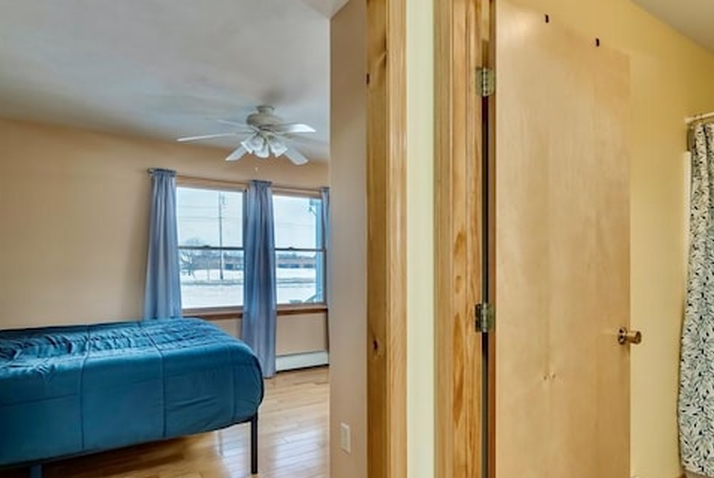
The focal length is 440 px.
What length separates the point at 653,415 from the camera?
2049 millimetres

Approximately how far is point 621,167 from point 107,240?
4.36 meters

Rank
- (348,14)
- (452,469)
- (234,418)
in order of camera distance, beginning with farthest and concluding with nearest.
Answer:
(234,418), (348,14), (452,469)

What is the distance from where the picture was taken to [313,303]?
533 centimetres

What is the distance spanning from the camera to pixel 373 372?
4.30ft

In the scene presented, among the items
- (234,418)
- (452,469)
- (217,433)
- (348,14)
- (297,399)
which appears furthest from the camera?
(297,399)

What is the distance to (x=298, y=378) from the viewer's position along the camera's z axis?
473 cm

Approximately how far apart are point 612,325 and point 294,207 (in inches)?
165

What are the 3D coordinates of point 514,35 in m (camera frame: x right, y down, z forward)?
(0.49, -0.63, 1.38)

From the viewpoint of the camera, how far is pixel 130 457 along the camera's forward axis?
2.81 m

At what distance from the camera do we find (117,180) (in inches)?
174

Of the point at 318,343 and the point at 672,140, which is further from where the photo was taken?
the point at 318,343

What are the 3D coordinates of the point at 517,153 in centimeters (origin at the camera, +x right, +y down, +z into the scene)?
(50, -26, 135)

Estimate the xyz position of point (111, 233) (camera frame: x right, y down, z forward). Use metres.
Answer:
(-2.35, -0.04, 4.38)

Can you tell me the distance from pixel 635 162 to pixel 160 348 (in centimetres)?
279

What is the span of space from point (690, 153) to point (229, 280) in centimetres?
428

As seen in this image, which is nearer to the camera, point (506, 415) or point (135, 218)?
point (506, 415)

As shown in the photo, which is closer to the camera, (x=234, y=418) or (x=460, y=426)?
(x=460, y=426)

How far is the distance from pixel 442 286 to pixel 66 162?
165 inches

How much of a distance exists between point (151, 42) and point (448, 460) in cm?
259

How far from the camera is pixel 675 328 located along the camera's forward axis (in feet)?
7.21

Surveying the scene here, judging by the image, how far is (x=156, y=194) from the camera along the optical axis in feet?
14.7

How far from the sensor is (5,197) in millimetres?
3969
